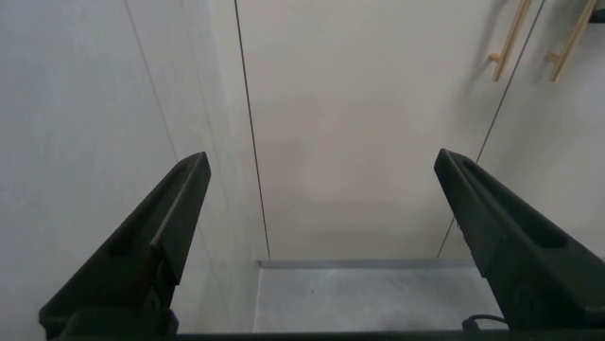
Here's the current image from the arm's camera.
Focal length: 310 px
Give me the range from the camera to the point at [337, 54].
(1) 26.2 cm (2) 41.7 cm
2
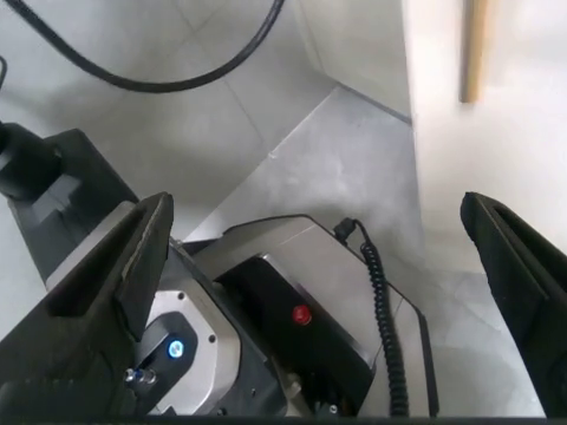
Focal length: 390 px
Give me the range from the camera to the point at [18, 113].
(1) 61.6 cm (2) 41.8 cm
1
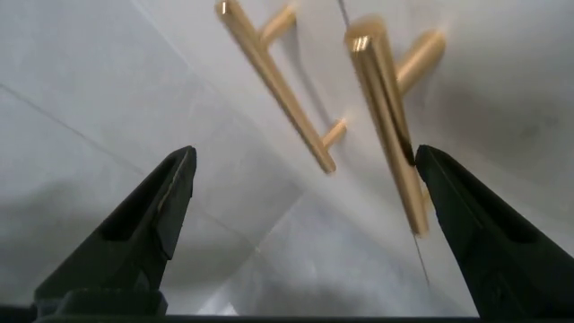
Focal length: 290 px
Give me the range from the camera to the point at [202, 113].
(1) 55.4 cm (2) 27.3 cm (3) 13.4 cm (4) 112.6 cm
1
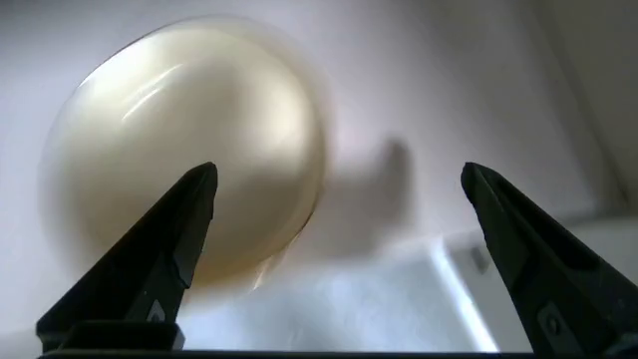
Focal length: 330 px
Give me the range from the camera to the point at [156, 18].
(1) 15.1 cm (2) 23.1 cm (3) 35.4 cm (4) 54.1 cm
2
